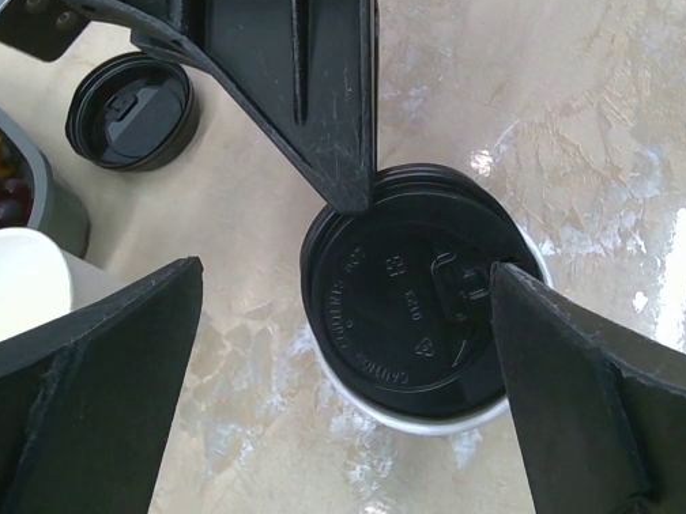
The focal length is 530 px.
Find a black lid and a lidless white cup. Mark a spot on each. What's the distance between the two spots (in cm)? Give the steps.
Black lid: pixel (394, 275), depth ≈ 18.9 cm
Lidless white cup: pixel (8, 282), depth ≈ 26.7 cm
Gap in the image plane ≈ 19.3 cm
Depth gap = 26.7 - 18.9 = 7.8 cm
Distance = √(gap in the image plane² + depth gap²) = √(19.3² + 7.8²) = 20.8 cm
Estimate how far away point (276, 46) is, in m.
0.175
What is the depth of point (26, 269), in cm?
26.2
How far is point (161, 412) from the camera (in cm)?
12.0
